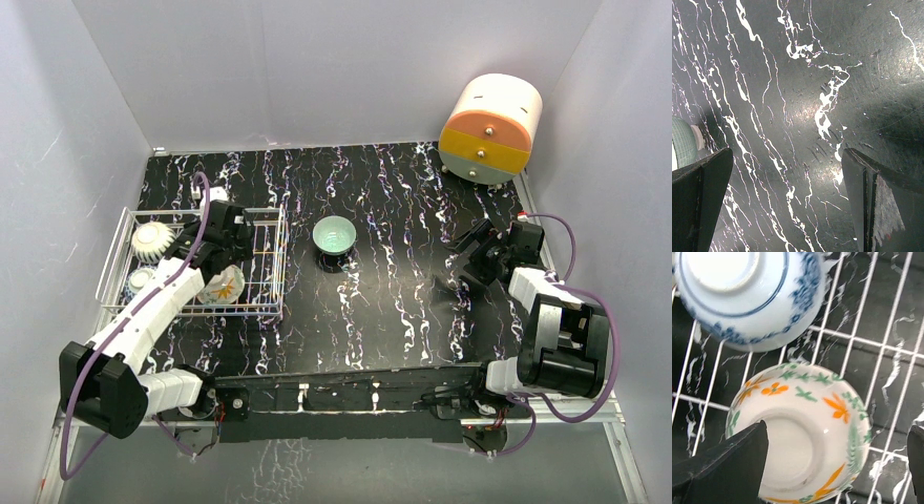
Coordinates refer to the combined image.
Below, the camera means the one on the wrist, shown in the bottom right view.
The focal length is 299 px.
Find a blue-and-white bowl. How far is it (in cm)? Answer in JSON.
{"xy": [746, 277], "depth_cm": 18.6}
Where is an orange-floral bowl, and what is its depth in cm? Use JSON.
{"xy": [801, 436], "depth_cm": 19.1}
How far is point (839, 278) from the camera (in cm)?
28.3
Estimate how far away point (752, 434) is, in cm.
12.5
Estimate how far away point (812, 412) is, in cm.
18.9
